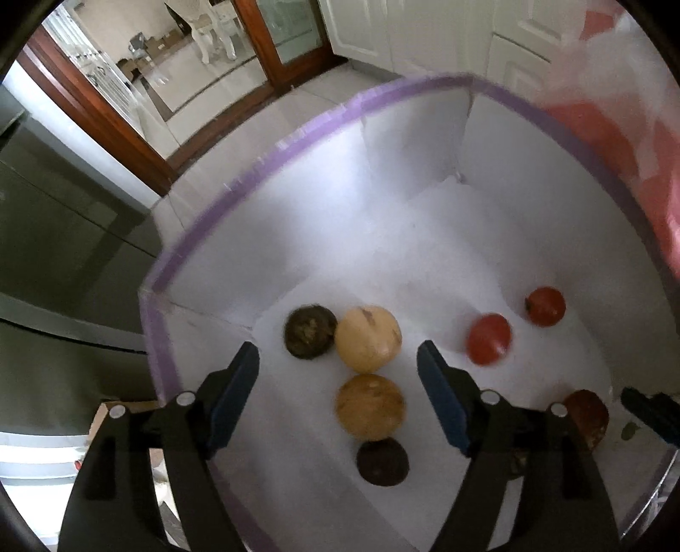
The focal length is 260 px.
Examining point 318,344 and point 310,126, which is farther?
point 318,344

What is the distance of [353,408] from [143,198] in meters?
1.252

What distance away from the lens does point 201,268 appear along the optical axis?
4.90 inches

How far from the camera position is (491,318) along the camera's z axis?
0.157 meters

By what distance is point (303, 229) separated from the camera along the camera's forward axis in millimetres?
163

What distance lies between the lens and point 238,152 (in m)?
0.928

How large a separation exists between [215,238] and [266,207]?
0.031 metres

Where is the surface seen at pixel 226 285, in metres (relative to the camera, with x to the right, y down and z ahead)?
(-0.069, 0.003, 0.149)

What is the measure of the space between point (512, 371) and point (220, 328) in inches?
8.38

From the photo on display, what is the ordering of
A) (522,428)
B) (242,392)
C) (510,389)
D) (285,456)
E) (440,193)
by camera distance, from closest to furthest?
(522,428)
(242,392)
(285,456)
(510,389)
(440,193)

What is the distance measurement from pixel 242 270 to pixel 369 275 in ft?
0.310

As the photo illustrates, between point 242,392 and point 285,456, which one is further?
point 285,456

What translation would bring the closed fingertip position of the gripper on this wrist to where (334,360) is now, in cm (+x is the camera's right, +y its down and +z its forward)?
(-0.4, 2.4, 5.4)

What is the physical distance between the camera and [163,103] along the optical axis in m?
1.350

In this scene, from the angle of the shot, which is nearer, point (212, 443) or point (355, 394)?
point (212, 443)

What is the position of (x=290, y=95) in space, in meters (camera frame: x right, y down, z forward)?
(-0.234, -0.863, 0.989)

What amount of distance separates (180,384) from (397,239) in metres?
0.177

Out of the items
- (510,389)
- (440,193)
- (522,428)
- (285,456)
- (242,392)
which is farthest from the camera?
(440,193)

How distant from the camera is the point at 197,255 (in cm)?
11.7

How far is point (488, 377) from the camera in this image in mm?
160

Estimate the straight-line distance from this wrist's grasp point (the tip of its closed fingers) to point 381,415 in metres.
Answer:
0.050

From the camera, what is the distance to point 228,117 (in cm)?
102.6

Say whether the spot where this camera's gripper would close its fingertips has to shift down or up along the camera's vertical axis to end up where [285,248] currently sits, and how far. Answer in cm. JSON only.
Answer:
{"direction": "up", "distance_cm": 5.5}

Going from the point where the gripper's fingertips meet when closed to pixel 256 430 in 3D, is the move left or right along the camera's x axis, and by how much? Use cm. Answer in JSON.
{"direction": "left", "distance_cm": 4.8}

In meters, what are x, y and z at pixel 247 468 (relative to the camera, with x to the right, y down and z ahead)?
(-0.045, 0.093, 0.097)

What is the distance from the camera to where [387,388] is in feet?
0.474

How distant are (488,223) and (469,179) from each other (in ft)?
0.139
